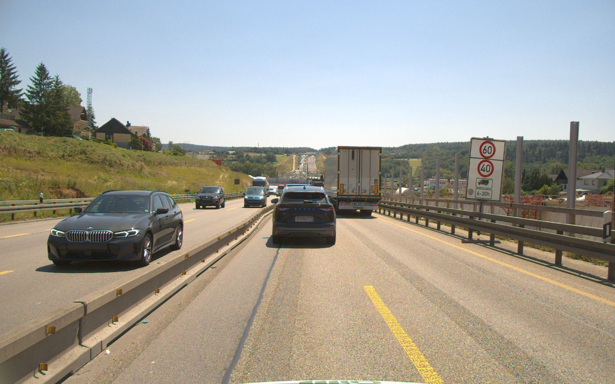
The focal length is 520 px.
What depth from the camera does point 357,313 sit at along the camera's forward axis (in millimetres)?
6565

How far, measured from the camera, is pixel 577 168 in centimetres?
1989

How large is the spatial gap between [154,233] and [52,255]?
9.26 ft

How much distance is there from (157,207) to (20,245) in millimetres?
4451

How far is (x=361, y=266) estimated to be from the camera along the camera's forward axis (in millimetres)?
10420

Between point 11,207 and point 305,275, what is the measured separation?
23.2 m

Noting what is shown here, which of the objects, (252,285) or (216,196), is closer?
(252,285)

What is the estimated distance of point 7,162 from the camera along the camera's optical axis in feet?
232

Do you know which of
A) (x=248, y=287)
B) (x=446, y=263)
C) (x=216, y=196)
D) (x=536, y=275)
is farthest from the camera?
(x=216, y=196)

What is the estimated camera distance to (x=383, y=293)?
777 centimetres

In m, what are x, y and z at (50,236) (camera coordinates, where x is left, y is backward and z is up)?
(8.31, -16.39, -1.46)

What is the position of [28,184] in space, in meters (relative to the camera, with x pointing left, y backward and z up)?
(18.91, -34.46, 0.26)

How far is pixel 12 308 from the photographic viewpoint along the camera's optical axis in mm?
6581

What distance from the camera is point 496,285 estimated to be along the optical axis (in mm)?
8652

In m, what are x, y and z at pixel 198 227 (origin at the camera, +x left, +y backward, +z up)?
(4.59, -20.87, -1.48)

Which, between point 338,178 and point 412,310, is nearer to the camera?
point 412,310

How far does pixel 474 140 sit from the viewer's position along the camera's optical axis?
56.8ft

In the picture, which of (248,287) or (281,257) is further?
(281,257)

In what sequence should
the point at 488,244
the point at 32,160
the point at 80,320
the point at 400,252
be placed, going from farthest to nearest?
the point at 32,160 → the point at 488,244 → the point at 400,252 → the point at 80,320

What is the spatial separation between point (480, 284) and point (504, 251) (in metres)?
5.50

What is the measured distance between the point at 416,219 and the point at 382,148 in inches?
239

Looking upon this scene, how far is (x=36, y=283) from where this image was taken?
329 inches

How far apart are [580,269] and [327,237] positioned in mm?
6311
